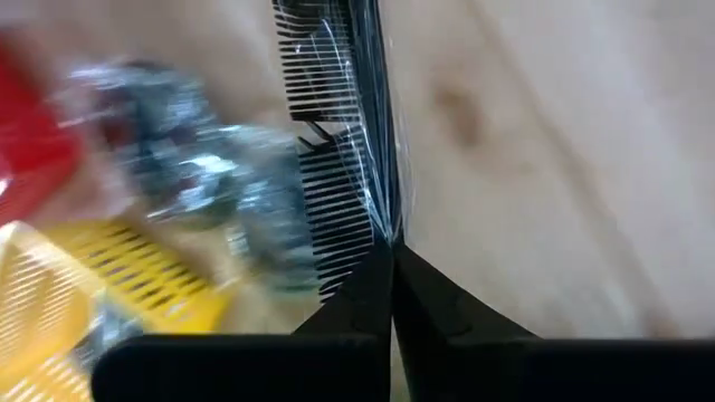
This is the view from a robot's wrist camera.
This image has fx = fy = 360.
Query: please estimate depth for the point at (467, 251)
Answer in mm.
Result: 187 mm.
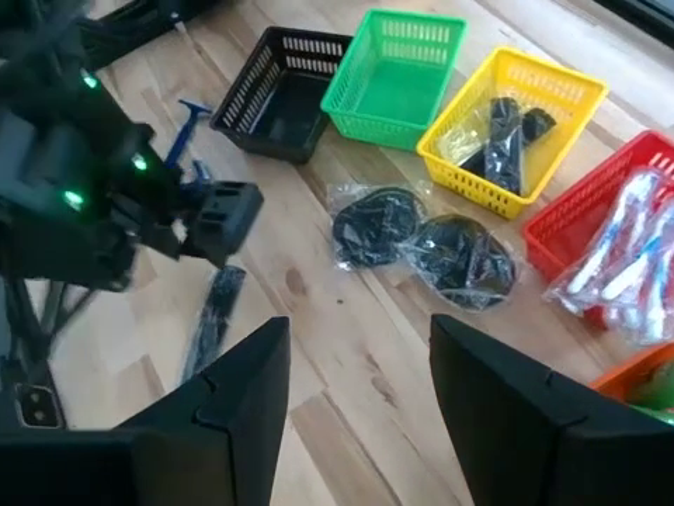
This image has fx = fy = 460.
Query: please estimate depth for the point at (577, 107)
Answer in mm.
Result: 448 mm.
